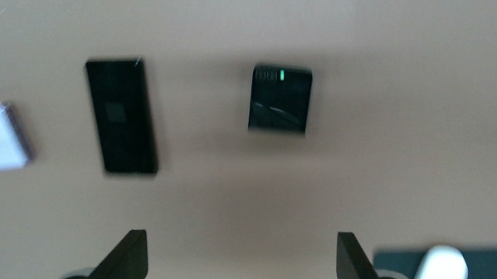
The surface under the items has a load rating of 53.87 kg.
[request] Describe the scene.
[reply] A black phone-like rectangle and a smaller black squarish device with a green light lie apart on a plain beige surface. A pale object is cut off by the left edge, and a rounded white object sits by a dark mat at the lower right. Two dark gripper fingers reach in from the bottom.
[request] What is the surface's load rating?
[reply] The surface's load rating is 53.87 kg.
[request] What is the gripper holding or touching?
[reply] The gripper is open and doesn't appear to be holding anything.
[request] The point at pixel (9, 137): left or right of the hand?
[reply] left
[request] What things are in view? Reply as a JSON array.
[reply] ["black phone-like rectangle", "small black squarish device with a green light", "pale object at the left edge", "rounded white object at the lower right", "dark mat", "two dark gripper fingers"]
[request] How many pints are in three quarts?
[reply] There are six pints in three quarts.
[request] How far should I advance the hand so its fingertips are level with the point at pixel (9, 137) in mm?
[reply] 248
